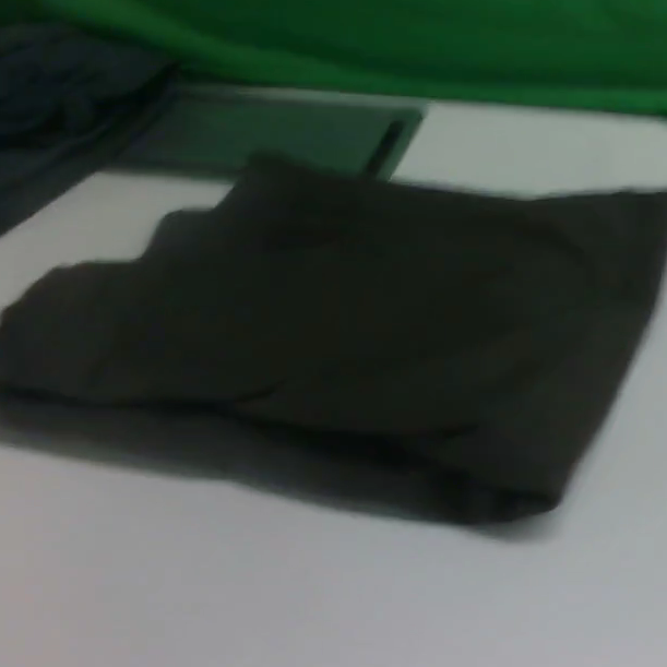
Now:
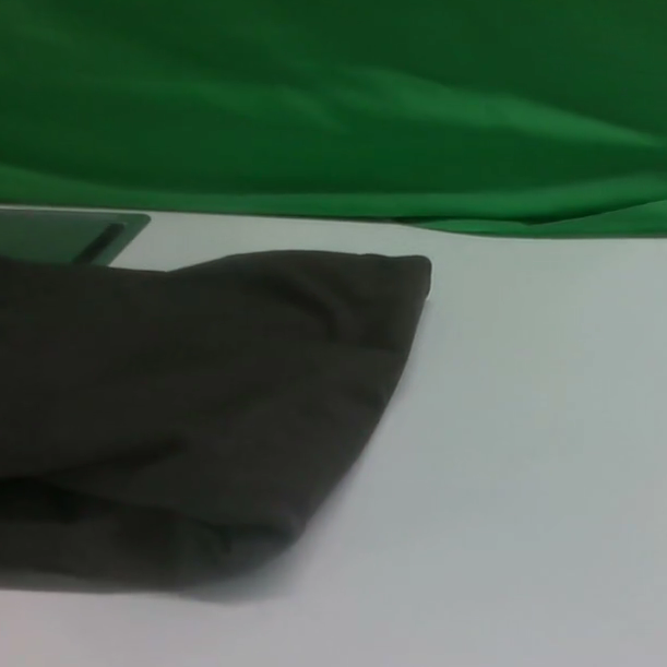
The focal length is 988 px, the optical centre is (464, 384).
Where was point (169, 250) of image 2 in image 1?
[447, 156]
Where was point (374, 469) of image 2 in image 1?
[627, 423]
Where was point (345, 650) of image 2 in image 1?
[602, 597]
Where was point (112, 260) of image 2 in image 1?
[398, 165]
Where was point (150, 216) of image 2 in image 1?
[427, 109]
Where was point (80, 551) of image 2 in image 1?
[399, 485]
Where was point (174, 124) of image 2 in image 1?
[448, 23]
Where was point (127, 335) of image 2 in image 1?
[422, 280]
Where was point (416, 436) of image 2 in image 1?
[664, 389]
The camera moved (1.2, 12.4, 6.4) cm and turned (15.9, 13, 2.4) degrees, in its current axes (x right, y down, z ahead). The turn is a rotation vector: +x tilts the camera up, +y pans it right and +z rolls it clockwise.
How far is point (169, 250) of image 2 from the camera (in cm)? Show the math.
Match in image 1: (447, 156)
Lens distortion: small
Corrected for the turn = (447, 156) rotated by (-15.9, -13, -2.4) degrees = (216, 438)
Shift in y = 438 − 250 = 188 px
Pixels from centre = 438 − 384 = 54 px
Depth = (focal length × move down − pixels from centre × move ahead) / shift = (988 × 12.4 − 54 × 6.4) / 188 = (12251.2 − 345.6) / 188 = 11905.6 / 188 = 63.3 cm
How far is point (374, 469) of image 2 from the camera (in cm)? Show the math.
Match in image 1: (627, 423)
Lens distortion: small
Corrected for the turn = (627, 423) rotated by (-15.9, -13, -2.4) degrees = (410, 704)
Shift in y = 704 − 469 = 235 px
Pixels from centre = 704 − 384 = 320 px
Depth = (focal length × move down − pixels from centre × move ahead) / shift = (988 × 12.4 − 320 × 6.4) / 235 = (12251.2 − 2048) / 235 = 10203.2 / 235 = 43.4 cm
